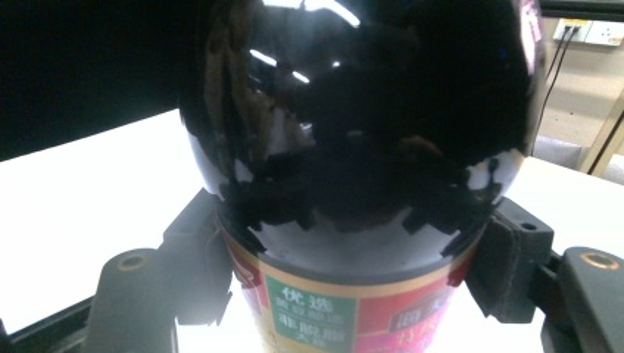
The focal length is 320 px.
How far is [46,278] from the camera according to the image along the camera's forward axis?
0.21 metres

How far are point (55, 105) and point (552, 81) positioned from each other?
4.570 feet

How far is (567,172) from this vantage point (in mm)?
328

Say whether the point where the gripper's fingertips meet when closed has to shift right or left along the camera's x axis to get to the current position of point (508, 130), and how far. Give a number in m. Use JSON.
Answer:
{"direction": "right", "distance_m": 0.018}

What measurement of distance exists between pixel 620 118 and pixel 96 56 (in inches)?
56.96

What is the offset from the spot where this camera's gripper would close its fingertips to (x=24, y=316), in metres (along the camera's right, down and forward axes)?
(-0.181, 0.078, 0.079)

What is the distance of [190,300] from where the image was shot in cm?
7.0

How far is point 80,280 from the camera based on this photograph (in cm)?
21.2

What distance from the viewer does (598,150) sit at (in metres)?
1.12

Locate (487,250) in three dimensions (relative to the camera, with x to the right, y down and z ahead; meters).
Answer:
(0.043, 0.018, 0.077)

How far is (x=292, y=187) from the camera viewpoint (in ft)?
0.15

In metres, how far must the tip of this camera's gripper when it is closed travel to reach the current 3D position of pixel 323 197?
0.07

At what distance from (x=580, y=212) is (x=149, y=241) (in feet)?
1.19

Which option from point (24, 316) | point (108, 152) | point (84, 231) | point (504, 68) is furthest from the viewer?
point (108, 152)

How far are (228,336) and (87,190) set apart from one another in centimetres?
21.4

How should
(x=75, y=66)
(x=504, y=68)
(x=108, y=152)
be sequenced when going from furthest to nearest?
(x=75, y=66), (x=108, y=152), (x=504, y=68)

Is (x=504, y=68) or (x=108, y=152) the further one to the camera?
(x=108, y=152)

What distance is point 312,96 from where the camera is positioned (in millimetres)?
40

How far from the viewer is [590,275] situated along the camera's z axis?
0.186 feet

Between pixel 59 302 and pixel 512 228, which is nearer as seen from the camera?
pixel 512 228

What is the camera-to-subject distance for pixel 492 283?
0.248 ft

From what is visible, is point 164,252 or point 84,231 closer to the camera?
point 164,252

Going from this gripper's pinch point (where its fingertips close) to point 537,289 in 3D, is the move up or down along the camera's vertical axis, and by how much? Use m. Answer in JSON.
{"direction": "down", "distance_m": 0.018}

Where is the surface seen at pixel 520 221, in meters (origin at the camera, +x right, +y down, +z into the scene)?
(0.047, 0.010, 0.071)

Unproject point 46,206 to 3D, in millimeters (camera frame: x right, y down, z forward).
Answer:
(-232, 27, 277)

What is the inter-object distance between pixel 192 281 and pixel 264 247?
0.97 inches

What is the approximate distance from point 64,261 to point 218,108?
253 mm
